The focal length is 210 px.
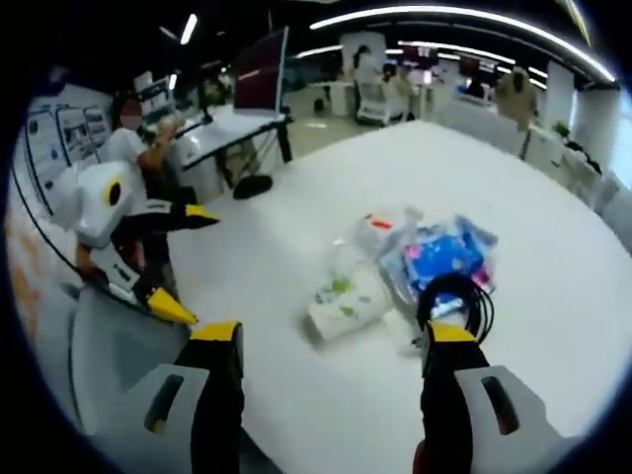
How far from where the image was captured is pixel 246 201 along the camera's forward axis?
17.56 inches

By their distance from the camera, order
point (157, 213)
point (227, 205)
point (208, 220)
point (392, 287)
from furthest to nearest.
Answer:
point (227, 205)
point (392, 287)
point (208, 220)
point (157, 213)

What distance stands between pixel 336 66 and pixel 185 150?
484.5cm

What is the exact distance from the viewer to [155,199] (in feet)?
0.648

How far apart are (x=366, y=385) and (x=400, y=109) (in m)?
2.893

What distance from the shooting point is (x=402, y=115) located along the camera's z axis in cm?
236.0

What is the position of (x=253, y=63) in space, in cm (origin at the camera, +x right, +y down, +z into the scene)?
(-21.7, -48.5, 43.6)

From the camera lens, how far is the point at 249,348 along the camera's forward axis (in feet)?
0.707

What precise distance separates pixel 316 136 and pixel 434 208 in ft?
9.779

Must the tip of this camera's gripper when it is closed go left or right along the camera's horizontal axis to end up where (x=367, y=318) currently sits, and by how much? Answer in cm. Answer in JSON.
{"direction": "right", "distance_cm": 3.0}

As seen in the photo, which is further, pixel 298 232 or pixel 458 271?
pixel 298 232

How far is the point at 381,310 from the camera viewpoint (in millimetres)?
205

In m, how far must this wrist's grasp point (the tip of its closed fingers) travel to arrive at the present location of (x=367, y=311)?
0.082

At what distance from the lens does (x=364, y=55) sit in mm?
2428

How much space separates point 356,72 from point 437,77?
1444 millimetres

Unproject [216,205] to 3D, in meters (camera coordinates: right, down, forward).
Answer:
(-0.265, -0.058, 0.448)

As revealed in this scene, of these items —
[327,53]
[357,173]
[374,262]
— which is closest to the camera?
[374,262]

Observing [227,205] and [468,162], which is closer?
[227,205]

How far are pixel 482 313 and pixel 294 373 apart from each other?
0.256 m

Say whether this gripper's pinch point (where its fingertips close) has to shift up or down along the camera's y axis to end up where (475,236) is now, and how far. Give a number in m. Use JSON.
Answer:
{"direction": "up", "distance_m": 0.046}

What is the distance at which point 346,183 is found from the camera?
0.470 m

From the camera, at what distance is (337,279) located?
22.3cm

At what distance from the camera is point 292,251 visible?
0.331m

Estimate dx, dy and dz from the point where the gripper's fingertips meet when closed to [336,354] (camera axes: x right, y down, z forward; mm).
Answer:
(-2, 86, 82)

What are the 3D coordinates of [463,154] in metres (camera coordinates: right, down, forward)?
(0.481, -0.269, 0.595)

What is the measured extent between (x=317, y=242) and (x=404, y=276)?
5.88 inches
